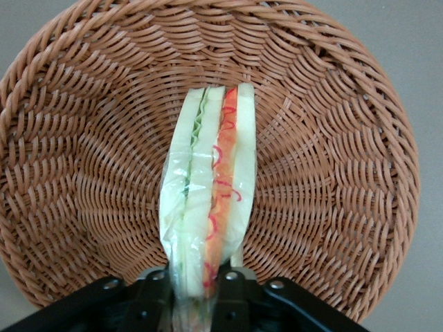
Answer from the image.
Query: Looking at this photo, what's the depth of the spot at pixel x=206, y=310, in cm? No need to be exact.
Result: 12 centimetres.
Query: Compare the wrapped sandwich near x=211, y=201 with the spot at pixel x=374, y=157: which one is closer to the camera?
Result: The wrapped sandwich near x=211, y=201.
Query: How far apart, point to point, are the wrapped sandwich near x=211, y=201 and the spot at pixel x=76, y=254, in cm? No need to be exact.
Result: 16 centimetres.
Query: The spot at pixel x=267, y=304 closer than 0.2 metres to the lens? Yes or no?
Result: Yes.
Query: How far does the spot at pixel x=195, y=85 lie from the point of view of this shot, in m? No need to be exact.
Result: 0.20 metres.
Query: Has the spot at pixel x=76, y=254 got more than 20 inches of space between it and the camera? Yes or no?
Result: No.
